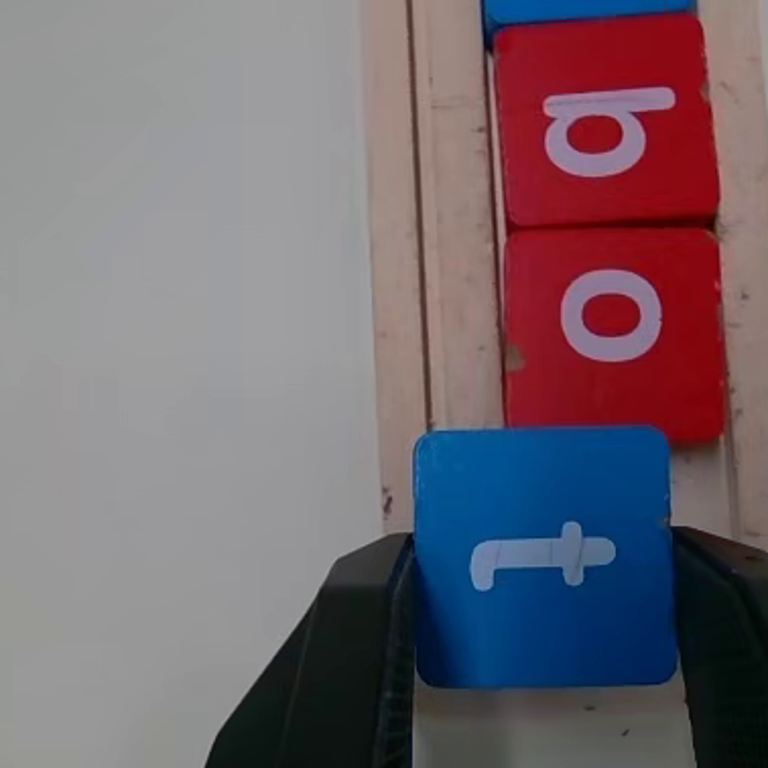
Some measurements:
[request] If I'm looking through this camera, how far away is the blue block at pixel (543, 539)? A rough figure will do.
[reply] 9 centimeters.
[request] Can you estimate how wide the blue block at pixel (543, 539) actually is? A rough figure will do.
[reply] I'd put it at 3 centimeters.
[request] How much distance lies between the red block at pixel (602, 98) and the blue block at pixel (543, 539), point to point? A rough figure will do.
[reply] That's roughly 6 centimeters.
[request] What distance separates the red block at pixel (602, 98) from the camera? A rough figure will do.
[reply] That's 11 centimeters.
